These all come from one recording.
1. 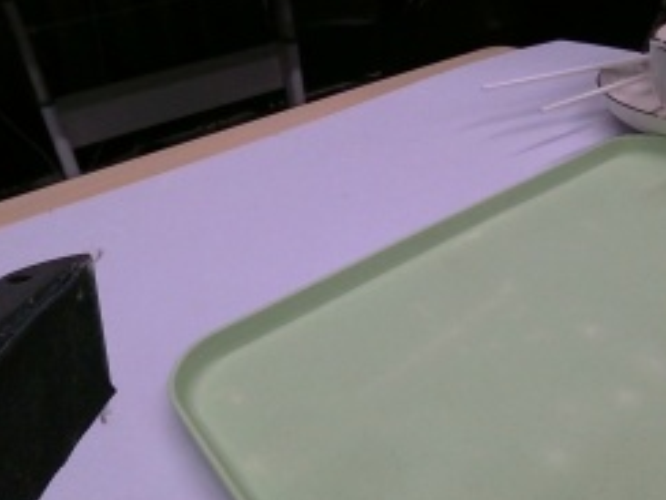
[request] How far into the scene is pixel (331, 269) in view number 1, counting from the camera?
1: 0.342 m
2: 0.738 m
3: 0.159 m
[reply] 1
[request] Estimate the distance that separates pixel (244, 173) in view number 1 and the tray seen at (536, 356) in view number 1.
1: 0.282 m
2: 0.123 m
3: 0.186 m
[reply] 1
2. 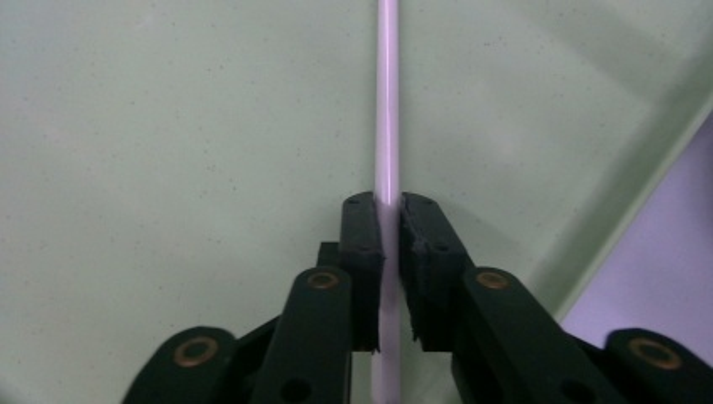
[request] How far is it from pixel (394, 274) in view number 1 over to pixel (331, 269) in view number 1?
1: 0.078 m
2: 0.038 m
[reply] 2
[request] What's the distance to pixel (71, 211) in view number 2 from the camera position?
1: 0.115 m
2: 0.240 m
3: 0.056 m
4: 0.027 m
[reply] 1
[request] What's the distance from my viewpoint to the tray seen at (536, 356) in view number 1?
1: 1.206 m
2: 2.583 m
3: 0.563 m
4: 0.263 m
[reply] 4
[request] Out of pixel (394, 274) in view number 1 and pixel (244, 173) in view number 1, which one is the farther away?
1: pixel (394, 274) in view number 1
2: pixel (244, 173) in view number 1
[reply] 2
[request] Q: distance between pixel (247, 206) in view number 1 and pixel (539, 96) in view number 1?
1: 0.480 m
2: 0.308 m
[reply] 2
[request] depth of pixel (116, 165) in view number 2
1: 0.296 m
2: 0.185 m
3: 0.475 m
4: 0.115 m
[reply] 4
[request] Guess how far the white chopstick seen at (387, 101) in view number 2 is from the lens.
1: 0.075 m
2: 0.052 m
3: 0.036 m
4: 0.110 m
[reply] 4
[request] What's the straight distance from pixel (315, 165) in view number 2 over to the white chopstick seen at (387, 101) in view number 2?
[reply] 0.029 m
